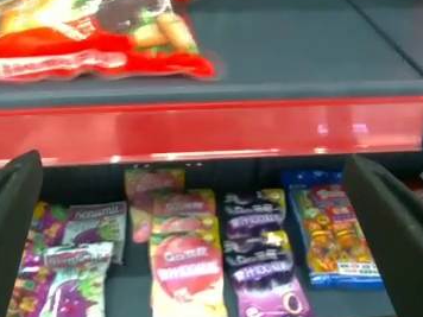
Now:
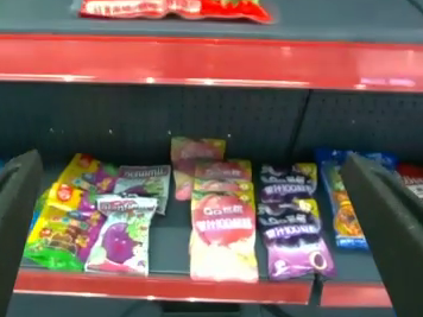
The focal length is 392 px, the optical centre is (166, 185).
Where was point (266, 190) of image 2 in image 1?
[232, 223]
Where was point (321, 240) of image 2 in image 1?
[294, 278]
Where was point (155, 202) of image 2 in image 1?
[109, 250]
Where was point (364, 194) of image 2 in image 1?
on the gripper
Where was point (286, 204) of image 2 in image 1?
[255, 239]
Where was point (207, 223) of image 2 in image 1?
[169, 271]
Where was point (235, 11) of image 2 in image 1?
[169, 65]
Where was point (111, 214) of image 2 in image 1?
[60, 270]
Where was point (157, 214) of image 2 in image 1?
[113, 264]
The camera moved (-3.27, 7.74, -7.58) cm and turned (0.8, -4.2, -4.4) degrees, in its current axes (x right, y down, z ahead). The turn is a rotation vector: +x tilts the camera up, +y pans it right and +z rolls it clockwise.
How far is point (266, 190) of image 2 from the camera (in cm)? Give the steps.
Same point in image 1: (232, 223)
Lens distortion: small
Corrected for the turn = (232, 223) rotated by (-0.8, 4.2, 4.4) degrees = (259, 235)
Disparity in y = 235 − 190 = 45 px
Pixels from centre = 235 − 185 = 50 px
Depth = (focal length × move down − pixels from centre × move ahead) ÷ disparity = (392 × 7.74 − 50 × (-7.58)) ÷ 45 = (3034.08 − (-379)) ÷ 45 = 3413.08 ÷ 45 = 75.8 cm
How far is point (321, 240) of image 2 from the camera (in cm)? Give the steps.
Same point in image 1: (294, 278)
Lens distortion: small
Corrected for the turn = (294, 278) rotated by (-0.8, 4.2, 4.4) degrees = (319, 297)
Disparity in y = 297 − 240 = 57 px
Pixels from centre = 297 − 185 = 112 px
Depth = (focal length × move down − pixels from centre × move ahead) ÷ disparity = (392 × 7.74 − 112 × (-7.58)) ÷ 57 = (3034.08 − (-848.96)) ÷ 57 = 3883.04 ÷ 57 = 68.1 cm
